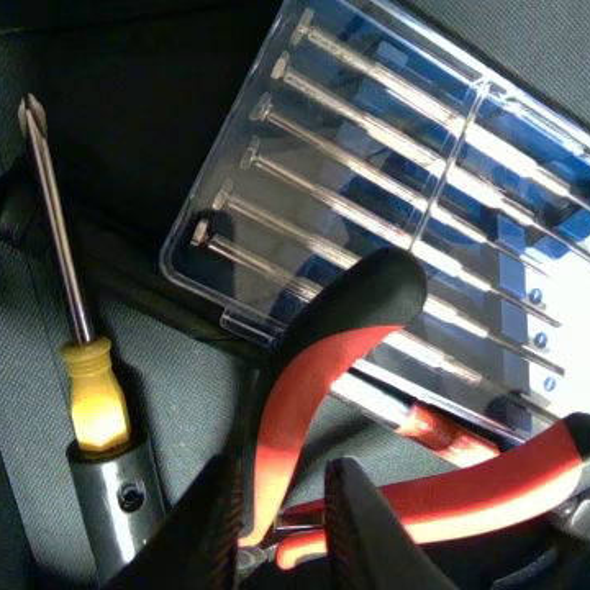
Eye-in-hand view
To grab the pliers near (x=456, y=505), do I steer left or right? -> right
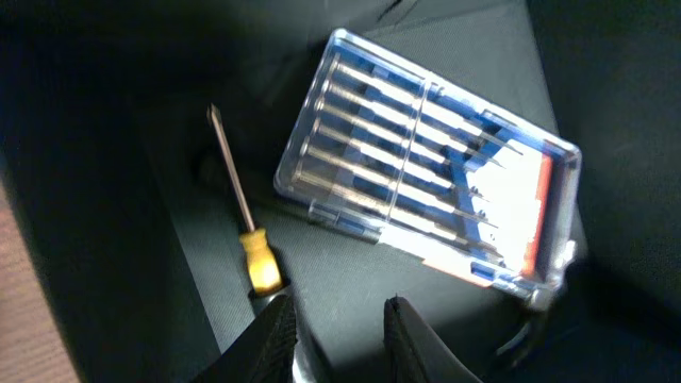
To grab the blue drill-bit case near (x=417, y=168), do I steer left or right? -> right
